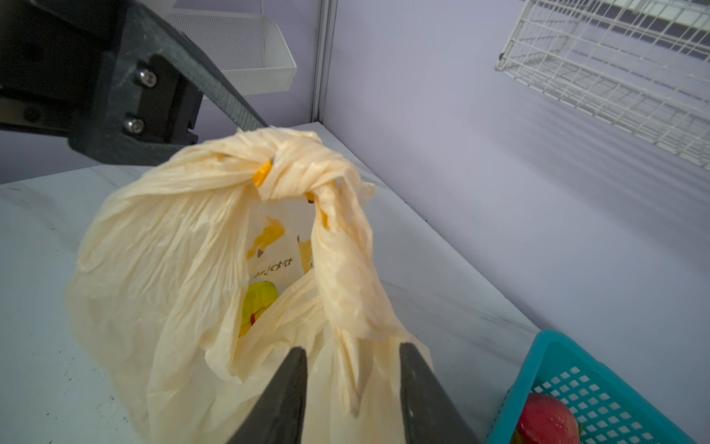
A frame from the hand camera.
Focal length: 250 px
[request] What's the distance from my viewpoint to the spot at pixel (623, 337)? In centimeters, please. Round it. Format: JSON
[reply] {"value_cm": 35}
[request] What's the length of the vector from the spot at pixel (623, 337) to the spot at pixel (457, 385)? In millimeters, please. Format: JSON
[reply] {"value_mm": 249}
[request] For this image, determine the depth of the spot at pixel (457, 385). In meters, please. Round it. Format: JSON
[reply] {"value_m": 0.34}
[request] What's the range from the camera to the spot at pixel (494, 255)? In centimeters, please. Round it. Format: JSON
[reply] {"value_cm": 46}
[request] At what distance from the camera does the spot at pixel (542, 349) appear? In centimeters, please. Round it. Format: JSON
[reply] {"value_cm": 28}
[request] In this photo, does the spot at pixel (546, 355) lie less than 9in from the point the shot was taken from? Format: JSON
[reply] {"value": false}
